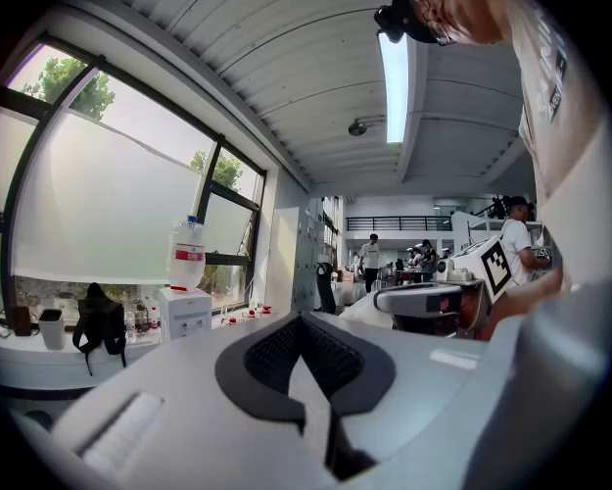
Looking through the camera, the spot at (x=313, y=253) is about 241.6 centimeters away.
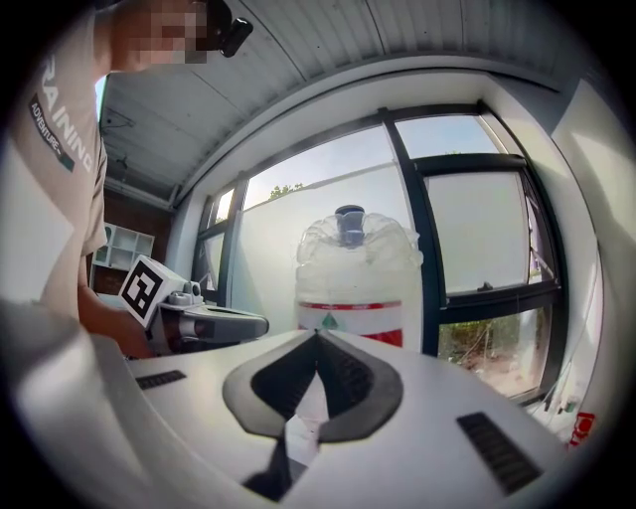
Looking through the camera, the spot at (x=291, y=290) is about 105.0 centimeters away.
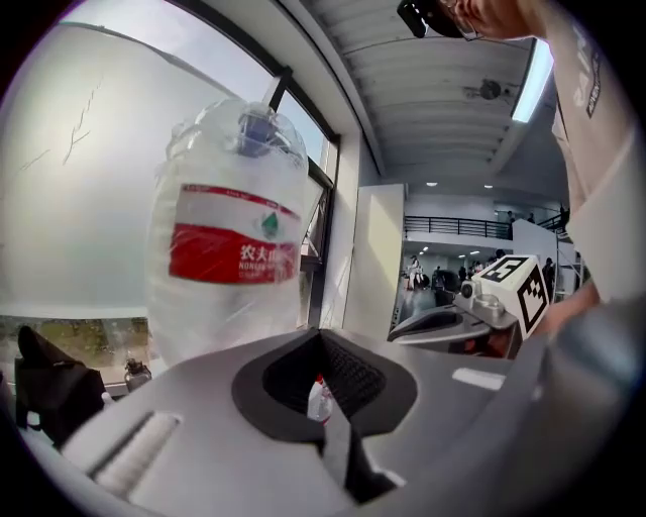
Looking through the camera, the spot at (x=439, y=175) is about 190.9 centimeters away.
